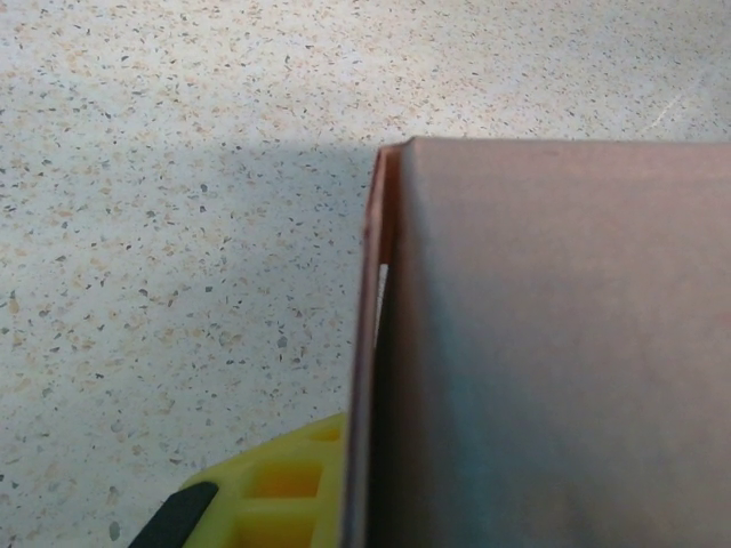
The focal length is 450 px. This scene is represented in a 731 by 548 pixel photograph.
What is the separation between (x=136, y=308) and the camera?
0.18 m

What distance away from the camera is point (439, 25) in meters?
0.31

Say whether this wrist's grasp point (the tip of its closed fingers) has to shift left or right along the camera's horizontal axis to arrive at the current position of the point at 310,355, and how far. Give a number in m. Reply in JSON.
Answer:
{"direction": "left", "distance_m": 0.025}

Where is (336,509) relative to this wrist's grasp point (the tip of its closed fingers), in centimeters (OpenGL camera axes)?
(-0.5, 0.4, 3.6)

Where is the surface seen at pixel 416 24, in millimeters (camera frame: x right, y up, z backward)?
(35, 171, -303)

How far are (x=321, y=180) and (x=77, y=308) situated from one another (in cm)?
12.3

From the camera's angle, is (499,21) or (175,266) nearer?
(175,266)

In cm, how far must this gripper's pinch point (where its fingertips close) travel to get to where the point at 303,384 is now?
9.4

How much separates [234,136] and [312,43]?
0.09m

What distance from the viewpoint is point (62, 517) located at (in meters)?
0.15

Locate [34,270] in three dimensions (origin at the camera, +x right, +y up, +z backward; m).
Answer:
(-0.133, 0.001, -0.177)

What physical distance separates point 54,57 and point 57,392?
171 mm

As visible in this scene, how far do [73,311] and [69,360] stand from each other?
2.0cm

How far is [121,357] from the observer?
17.1cm

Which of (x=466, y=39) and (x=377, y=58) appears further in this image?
(x=466, y=39)

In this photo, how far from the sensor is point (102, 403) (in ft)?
0.53

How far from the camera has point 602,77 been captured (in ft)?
1.08

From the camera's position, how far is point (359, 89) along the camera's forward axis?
26.3 centimetres

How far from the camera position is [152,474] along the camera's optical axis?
15.7cm

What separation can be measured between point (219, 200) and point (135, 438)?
0.11 meters

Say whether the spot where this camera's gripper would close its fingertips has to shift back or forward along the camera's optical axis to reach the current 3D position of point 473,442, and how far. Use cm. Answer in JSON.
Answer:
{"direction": "back", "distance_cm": 3.4}

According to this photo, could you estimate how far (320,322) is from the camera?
196 millimetres

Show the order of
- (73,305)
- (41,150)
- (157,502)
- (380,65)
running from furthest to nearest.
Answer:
1. (380,65)
2. (41,150)
3. (73,305)
4. (157,502)

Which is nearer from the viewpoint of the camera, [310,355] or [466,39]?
[310,355]

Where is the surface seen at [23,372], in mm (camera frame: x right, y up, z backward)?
(-125, -36, -161)

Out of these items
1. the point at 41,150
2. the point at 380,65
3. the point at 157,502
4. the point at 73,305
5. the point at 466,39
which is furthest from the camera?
the point at 466,39

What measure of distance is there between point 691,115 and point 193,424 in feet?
1.30
